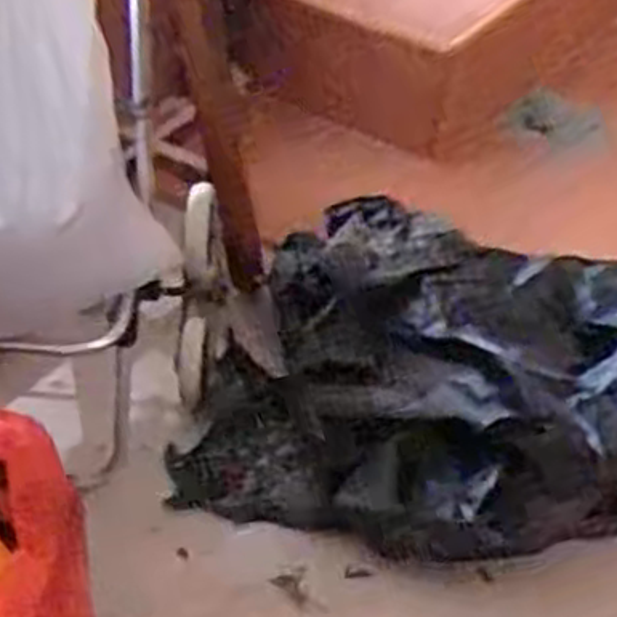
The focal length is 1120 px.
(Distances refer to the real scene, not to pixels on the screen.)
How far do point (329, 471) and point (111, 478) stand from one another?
0.764ft

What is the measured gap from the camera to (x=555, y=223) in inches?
77.91

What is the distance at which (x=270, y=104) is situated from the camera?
1721 mm

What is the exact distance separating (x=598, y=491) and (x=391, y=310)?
0.295 meters

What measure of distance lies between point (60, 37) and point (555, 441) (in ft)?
1.949

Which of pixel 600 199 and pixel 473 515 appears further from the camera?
pixel 600 199

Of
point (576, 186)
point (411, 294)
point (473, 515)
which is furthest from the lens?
point (576, 186)

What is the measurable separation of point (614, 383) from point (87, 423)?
1.993ft

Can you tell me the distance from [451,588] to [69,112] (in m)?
0.570

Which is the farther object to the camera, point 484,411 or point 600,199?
point 600,199

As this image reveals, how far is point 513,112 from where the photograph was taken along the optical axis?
168.2cm

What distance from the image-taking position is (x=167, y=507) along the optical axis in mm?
1126

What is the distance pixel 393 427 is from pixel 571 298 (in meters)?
0.291

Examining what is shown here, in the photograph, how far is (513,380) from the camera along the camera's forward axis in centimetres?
115.2

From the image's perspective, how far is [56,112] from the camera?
1017mm

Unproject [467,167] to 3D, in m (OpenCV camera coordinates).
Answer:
(0.247, -0.221, 1.825)

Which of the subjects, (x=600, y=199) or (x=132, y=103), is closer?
(x=132, y=103)

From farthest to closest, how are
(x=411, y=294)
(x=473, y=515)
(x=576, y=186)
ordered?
(x=576, y=186)
(x=411, y=294)
(x=473, y=515)

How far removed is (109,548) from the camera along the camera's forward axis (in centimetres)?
109.6

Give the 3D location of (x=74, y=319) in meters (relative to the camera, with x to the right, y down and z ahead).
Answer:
(-0.230, 0.011, 1.083)

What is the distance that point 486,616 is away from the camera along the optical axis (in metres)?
1.031

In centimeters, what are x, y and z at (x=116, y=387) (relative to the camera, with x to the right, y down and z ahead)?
(-23.5, 9.6, 135.0)

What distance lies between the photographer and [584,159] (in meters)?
1.890
